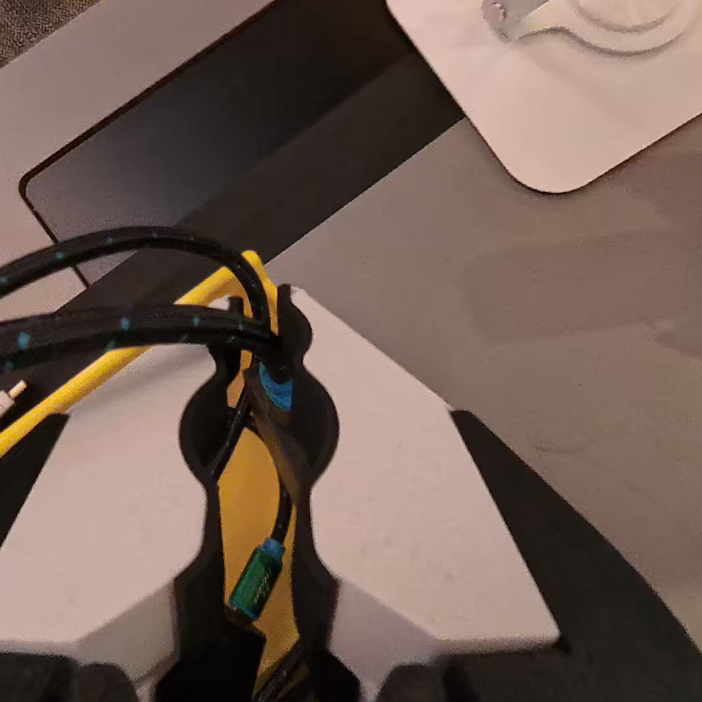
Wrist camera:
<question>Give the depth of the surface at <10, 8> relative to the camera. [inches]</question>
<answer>41.0 inches</answer>
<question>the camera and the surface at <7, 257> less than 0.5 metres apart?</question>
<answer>yep</answer>
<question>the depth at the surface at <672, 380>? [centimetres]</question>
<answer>33.7 centimetres</answer>
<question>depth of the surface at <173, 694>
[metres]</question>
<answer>0.225 metres</answer>
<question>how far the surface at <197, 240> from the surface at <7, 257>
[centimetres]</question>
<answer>21.8 centimetres</answer>
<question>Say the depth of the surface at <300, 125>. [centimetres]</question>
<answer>33.4 centimetres</answer>
